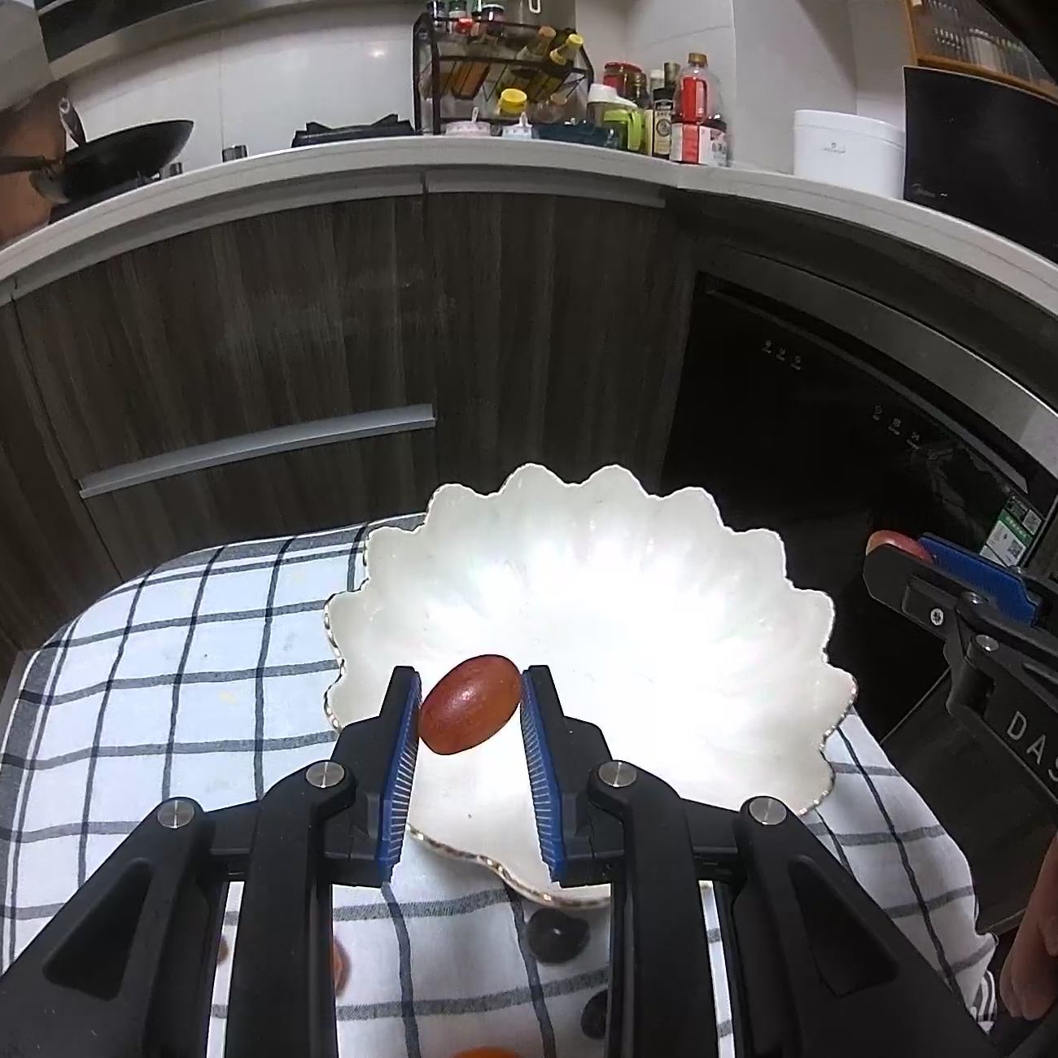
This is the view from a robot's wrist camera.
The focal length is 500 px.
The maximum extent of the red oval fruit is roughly 2.8 cm.
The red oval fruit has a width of 1.8 cm.
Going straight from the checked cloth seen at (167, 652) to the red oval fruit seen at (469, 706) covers 29.1 cm.
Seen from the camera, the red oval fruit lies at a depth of 11.1 cm.
